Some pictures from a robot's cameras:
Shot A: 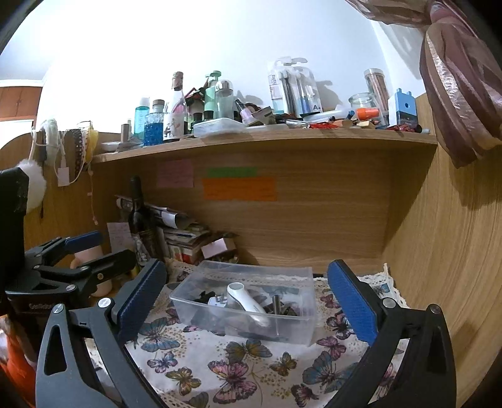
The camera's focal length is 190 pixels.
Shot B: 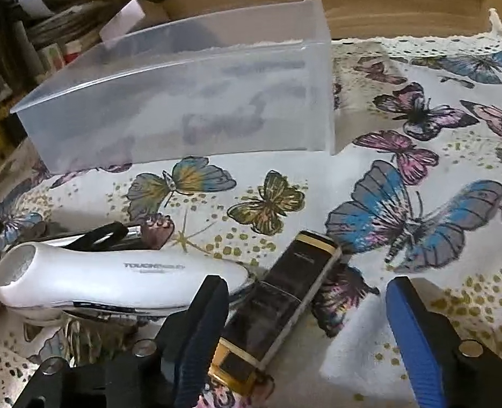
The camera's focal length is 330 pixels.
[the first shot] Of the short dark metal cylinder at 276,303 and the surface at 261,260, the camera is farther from the surface at 261,260.
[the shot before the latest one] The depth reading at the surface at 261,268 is 42.2 centimetres.
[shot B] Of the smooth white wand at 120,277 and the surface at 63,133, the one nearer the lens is the smooth white wand at 120,277.
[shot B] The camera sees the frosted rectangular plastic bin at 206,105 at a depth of 20.1 centimetres.
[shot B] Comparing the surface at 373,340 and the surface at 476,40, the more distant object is the surface at 476,40.
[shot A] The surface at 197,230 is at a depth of 53.0 centimetres.
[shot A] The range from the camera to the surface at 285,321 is 25.8 centimetres.
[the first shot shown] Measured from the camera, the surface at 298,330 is 25.7 centimetres away.
